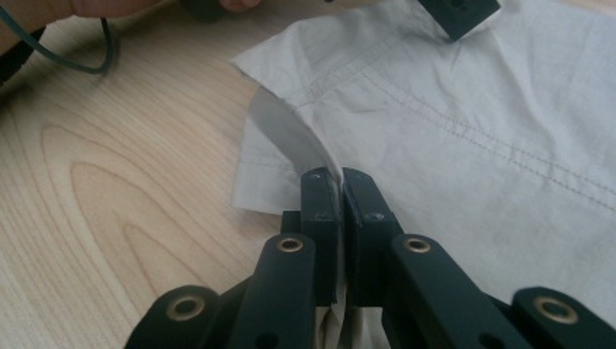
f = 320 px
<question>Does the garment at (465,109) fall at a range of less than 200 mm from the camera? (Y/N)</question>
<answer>Y</answer>
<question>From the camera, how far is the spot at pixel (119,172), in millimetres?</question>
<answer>128 mm</answer>
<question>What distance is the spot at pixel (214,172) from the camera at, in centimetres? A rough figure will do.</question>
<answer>13 cm</answer>
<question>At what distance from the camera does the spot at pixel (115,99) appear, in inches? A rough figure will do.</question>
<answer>6 in</answer>
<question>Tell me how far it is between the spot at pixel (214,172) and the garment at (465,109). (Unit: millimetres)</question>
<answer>103 mm</answer>
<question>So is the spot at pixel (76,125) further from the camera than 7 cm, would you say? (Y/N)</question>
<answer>Y</answer>
